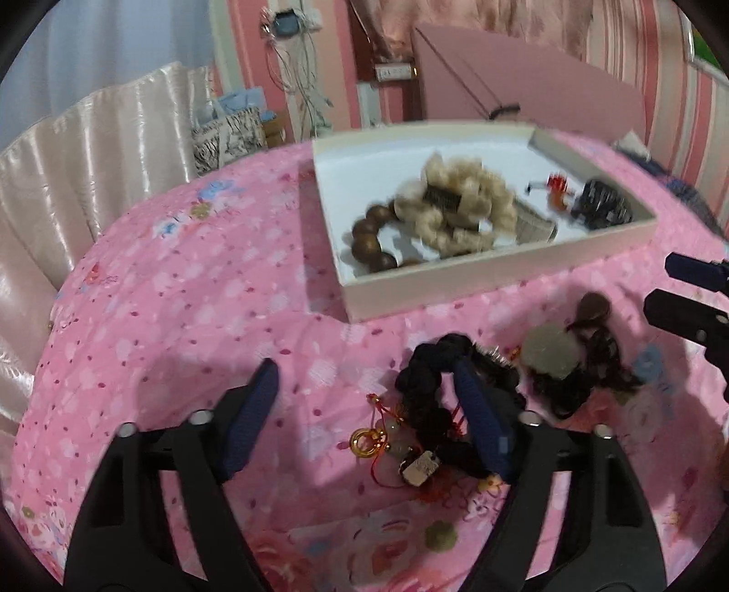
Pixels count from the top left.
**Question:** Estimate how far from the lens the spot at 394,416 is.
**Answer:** 11.9 cm

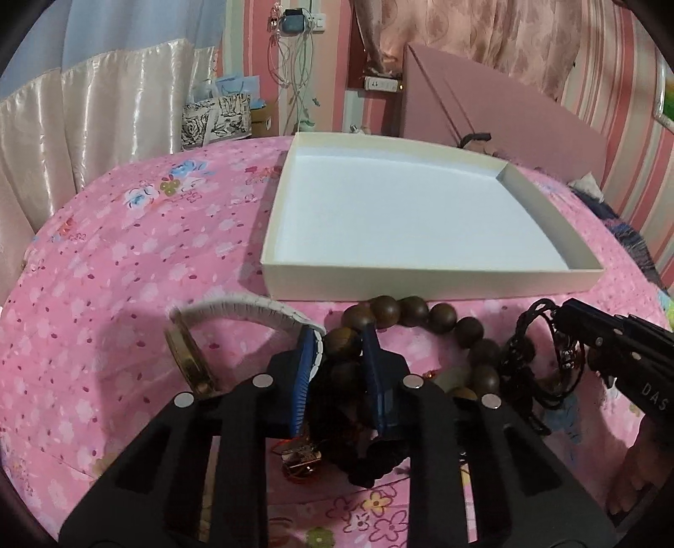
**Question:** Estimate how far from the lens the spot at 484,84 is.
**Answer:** 85.1 cm

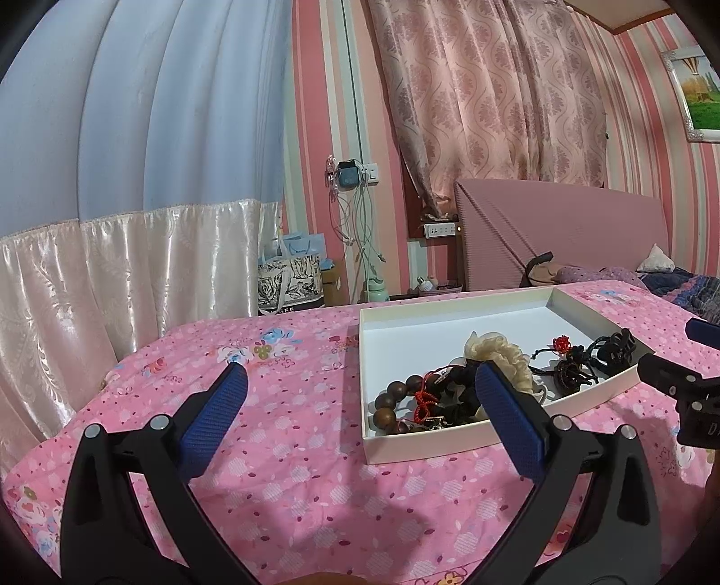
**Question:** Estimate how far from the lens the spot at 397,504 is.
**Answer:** 14.0 cm

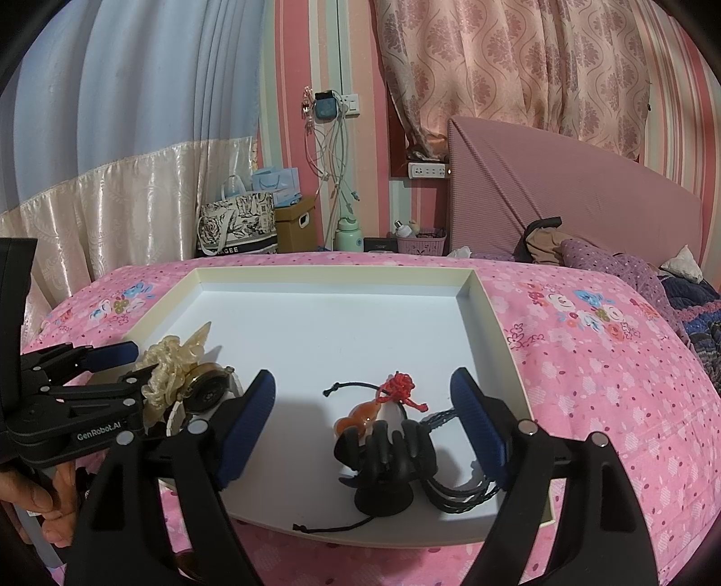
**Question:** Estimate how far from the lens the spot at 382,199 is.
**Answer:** 107.6 cm

